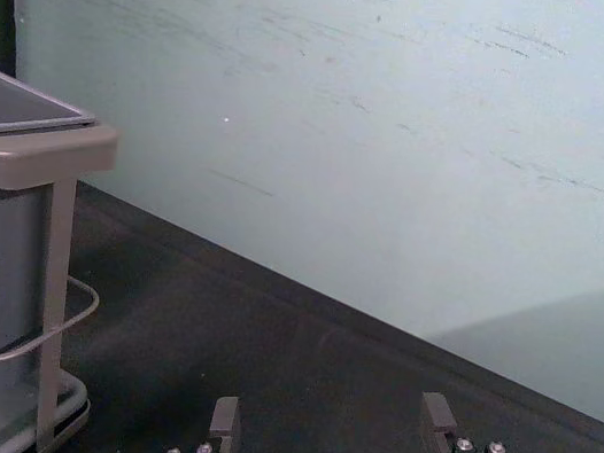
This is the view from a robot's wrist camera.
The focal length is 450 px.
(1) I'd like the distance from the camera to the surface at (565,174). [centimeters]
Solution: 61.4 centimeters
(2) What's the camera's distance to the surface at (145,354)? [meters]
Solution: 0.293 meters
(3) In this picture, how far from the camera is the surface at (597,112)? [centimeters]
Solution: 58.1 centimeters
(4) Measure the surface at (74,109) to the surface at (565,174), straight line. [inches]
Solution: 24.6 inches
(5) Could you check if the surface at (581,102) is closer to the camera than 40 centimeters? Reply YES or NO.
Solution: NO
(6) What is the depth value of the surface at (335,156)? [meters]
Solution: 0.691 meters
